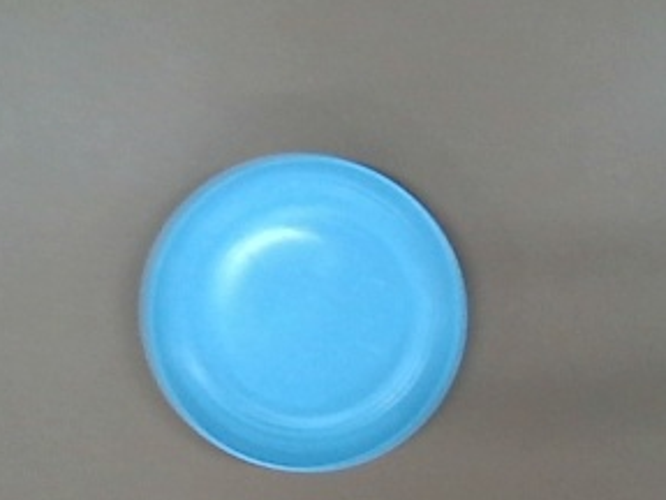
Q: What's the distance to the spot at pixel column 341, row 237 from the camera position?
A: around 57.8 cm
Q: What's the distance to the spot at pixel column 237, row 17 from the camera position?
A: around 57.2 cm
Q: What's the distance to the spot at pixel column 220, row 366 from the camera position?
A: around 58.3 cm
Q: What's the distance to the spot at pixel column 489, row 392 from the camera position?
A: around 59.2 cm
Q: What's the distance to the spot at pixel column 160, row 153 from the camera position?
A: around 57.8 cm
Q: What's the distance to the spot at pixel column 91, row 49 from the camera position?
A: around 57.2 cm
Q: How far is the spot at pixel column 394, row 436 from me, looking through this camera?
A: around 57.1 cm
